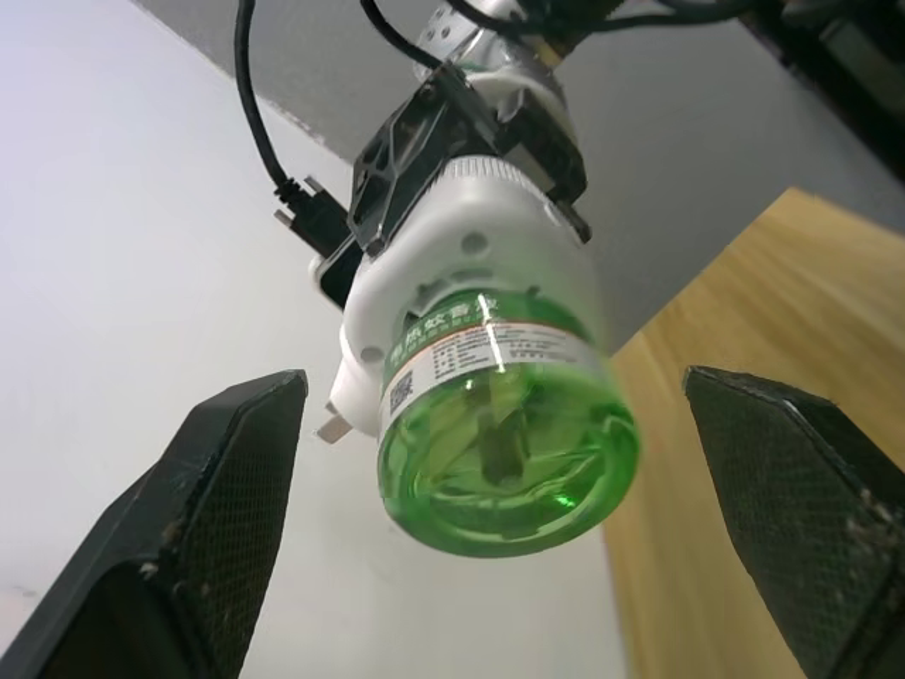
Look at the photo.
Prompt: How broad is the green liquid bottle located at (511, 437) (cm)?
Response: Approximately 4.4 centimetres.

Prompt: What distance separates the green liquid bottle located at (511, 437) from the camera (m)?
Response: Around 0.096 metres.

